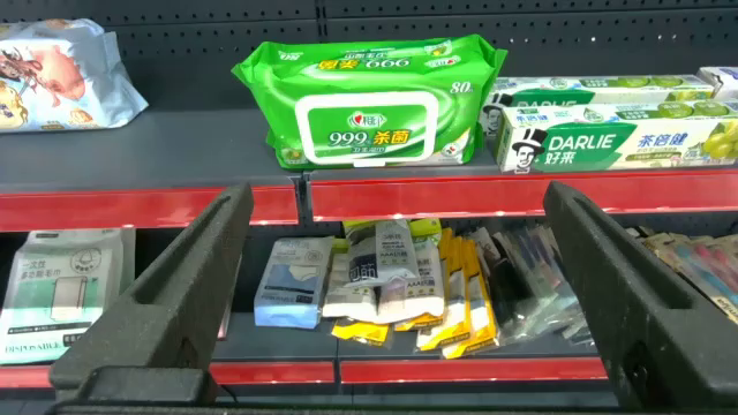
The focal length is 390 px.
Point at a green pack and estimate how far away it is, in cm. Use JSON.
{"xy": [370, 103], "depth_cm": 31.1}
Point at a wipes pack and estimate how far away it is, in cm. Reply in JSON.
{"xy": [73, 264], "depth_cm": 73.6}
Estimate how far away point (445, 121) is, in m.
0.326
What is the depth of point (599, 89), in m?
0.376
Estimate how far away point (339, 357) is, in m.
0.680
